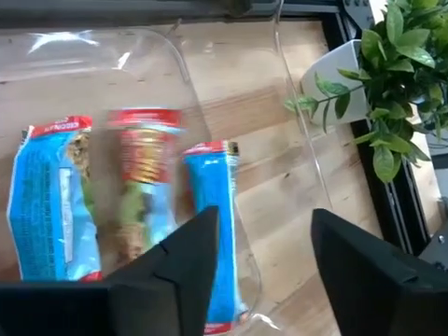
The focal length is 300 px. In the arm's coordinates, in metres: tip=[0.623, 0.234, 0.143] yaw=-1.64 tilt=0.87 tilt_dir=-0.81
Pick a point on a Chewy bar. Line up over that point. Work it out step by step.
Chewy bar: at (211, 158)
Going straight down, the gripper lands at: (157, 233)
Gap right in the image ≈ 0.029 m
Gap up in the image ≈ 0.051 m
Image right, in the arm's axes = (cos(yaw), sin(yaw)) = (cos(-1.64), sin(-1.64)) = (-0.069, -0.998)
Image up, in the arm's axes = (-sin(yaw), cos(yaw)) = (0.998, -0.069)
Move = gap right * image right + gap up * image up = 0.029 * (-0.069, -0.998) + 0.051 * (0.998, -0.069) = (0.049, -0.032) m
New position = tip + move = (0.623, 0.234) + (0.049, -0.032) = (0.672, 0.202) m
Length of the move = sqrt(0.049^2 + (-0.032)^2) = 0.059 m
Already lined up (within 0.02 m)? 0.059 >= 0.02, so no
